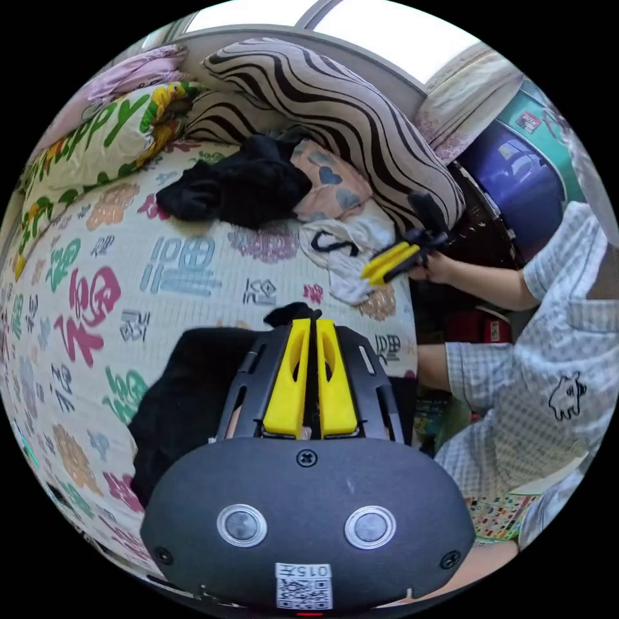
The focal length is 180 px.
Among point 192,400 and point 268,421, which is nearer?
point 268,421

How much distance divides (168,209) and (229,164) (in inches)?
7.33

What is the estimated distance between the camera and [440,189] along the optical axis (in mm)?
412

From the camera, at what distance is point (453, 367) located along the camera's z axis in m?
0.42

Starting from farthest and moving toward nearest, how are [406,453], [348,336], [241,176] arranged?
[241,176] > [348,336] > [406,453]

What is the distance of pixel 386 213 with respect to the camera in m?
0.51

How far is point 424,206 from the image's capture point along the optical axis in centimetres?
24.7

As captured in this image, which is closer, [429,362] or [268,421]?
[268,421]

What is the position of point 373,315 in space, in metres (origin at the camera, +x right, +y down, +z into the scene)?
(0.175, 0.016, 0.478)

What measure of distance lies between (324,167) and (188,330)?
0.52m

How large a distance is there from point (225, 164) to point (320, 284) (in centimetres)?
40.1

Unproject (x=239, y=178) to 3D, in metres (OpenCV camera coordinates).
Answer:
(-0.163, -0.306, 0.342)

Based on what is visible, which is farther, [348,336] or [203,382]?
[203,382]

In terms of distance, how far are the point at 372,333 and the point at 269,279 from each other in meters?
0.29

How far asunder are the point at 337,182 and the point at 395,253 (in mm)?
302

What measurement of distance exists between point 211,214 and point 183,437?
0.46 m

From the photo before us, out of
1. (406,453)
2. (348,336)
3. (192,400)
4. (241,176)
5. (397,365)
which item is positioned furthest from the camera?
(397,365)

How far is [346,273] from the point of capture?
0.46 metres

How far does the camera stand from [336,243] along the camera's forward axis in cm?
46.1

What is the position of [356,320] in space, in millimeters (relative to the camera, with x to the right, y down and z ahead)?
(121, 27, 451)

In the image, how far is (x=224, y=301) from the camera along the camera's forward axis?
342 mm

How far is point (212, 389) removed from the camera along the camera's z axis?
270mm

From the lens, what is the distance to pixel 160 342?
26.8cm
